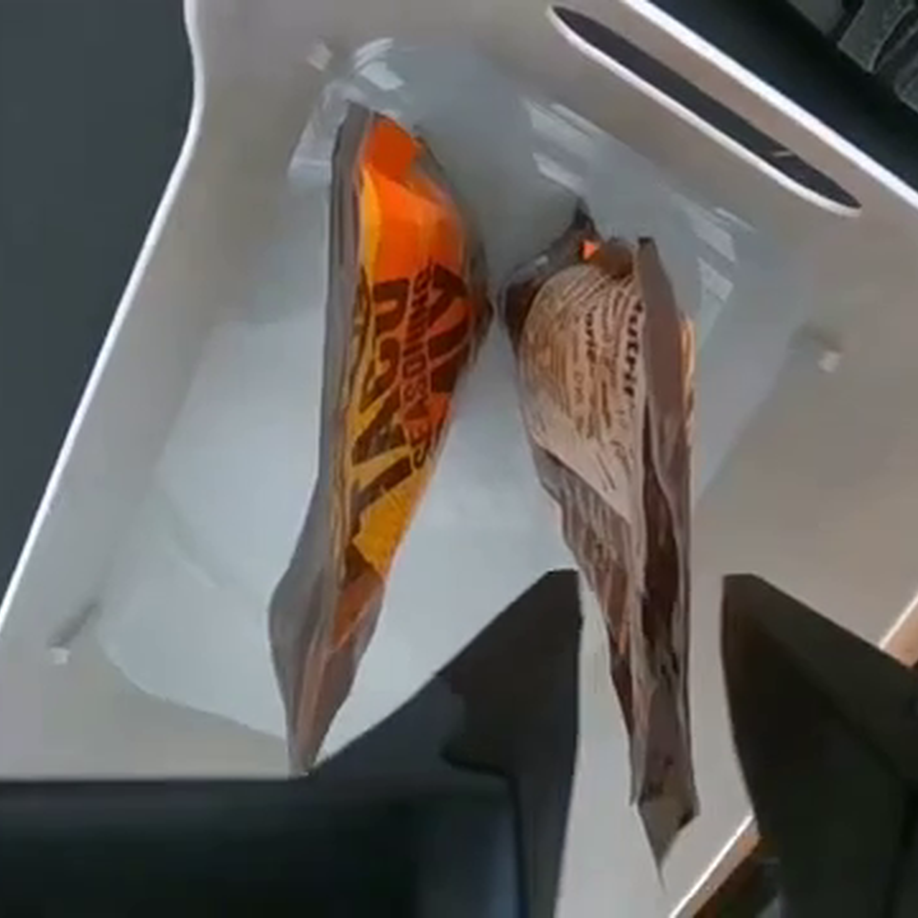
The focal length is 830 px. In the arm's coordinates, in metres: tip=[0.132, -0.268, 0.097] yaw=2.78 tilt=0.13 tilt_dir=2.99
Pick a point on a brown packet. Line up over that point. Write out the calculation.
Brown packet: pixel (373, 462)
Where the gripper would land: (654, 602)
Offset right in the picture ≈ -0.036 m
Offset up in the picture ≈ 0.019 m
Picture right, in the arm's axes = (cos(yaw), sin(yaw)) = (cos(2.78), sin(2.78)) = (-0.935, 0.354)
Picture up, in the arm's axes = (-sin(yaw), cos(yaw)) = (-0.354, -0.935)
Move = offset right × picture right + offset up × picture up = -0.036 × (-0.935, 0.354) + 0.019 × (-0.354, -0.935) = (0.027, -0.031) m
New position = tip + move = (0.132, -0.268) + (0.027, -0.031) = (0.159, -0.299) m
Length of the move = √(0.027² + (-0.031)²) = 0.041 m
Already lined up (within 0.02 m)? 0.041 ≥ 0.02, so no
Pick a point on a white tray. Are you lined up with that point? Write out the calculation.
White tray: pixel (875, 381)
Where the gripper would land: (654, 602)
Offset right in the picture ≈ 0.059 m
Offset up in the picture ≈ 0.013 m
Picture right, in the arm's axes = (cos(yaw), sin(yaw)) = (cos(2.78), sin(2.78)) = (-0.935, 0.354)
Picture up, in the arm's axes = (-sin(yaw), cos(yaw)) = (-0.354, -0.935)
Move = offset right × picture right + offset up × picture up = 0.059 × (-0.935, 0.354) + 0.013 × (-0.354, -0.935) = (-0.060, 0.009) m
New position = tip + move = (0.132, -0.268) + (-0.060, 0.009) = (0.072, -0.259) m
Length of the move = √((-0.060)² + 0.009²) = 0.061 m
Lined up (within 0.02 m)? 0.061 ≥ 0.02, so no
